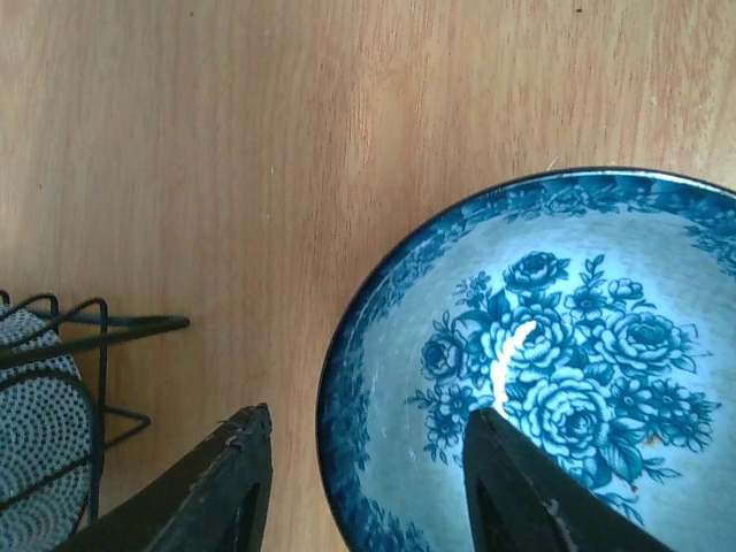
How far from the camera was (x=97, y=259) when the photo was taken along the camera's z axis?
0.214 meters

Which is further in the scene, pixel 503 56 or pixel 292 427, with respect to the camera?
pixel 292 427

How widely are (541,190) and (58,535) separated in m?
0.208

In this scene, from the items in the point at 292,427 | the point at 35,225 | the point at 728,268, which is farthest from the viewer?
the point at 35,225

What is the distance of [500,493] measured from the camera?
72mm

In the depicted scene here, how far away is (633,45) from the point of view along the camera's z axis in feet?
0.511

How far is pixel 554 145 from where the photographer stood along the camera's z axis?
0.163 metres

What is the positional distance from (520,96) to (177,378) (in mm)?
187

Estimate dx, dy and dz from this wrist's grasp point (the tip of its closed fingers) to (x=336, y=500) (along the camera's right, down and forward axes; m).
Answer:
(-0.007, 0.021, 0.012)

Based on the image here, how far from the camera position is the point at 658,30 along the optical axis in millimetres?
154

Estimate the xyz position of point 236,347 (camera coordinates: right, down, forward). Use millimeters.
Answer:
(-56, 33, 197)

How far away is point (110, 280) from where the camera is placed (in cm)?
21.2

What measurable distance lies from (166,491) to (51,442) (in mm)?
142

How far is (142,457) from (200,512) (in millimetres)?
183

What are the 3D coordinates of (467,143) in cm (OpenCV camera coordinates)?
(3.9, -4.9, 17.1)

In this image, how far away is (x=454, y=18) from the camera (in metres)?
0.170

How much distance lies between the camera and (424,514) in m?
0.125

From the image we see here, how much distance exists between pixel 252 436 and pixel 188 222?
0.470ft

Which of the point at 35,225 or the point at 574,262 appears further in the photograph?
the point at 35,225

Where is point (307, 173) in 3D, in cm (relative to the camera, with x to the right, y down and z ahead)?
(-2.3, -4.1, 18.6)

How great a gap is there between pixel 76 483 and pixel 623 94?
248 mm

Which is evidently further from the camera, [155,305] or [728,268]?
[155,305]

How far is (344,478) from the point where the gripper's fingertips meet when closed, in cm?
2.4

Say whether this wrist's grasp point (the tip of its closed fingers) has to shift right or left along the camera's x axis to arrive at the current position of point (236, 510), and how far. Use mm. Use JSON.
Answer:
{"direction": "left", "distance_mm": 22}

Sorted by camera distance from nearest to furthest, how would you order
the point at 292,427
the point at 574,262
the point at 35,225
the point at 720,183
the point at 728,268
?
the point at 728,268 → the point at 574,262 → the point at 720,183 → the point at 292,427 → the point at 35,225

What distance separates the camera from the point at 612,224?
111 mm

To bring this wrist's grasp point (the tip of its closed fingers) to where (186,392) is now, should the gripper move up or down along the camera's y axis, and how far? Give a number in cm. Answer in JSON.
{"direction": "down", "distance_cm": 2.1}
